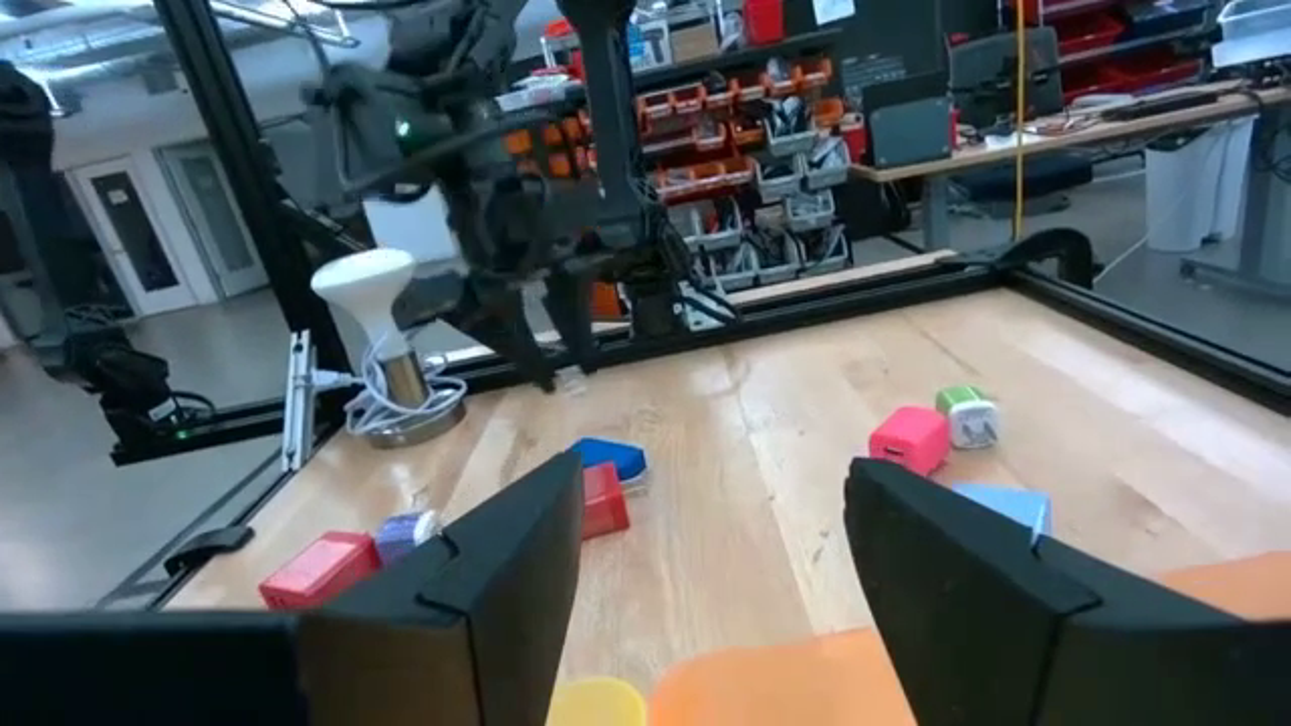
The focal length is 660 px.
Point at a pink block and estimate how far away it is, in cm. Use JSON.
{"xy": [912, 436], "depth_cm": 38.0}
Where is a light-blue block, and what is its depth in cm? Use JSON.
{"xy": [1033, 507], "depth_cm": 30.6}
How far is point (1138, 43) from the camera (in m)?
4.044
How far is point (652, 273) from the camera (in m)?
0.678
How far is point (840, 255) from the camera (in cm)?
225.7
